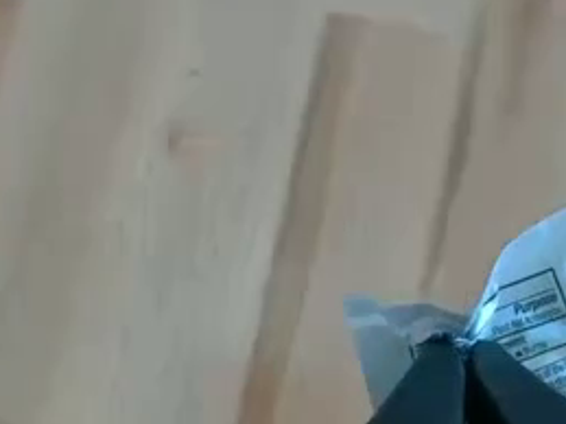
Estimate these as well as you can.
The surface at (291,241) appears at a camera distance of eight inches.
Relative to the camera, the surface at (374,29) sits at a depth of eight inches.
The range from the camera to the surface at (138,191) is eight inches.
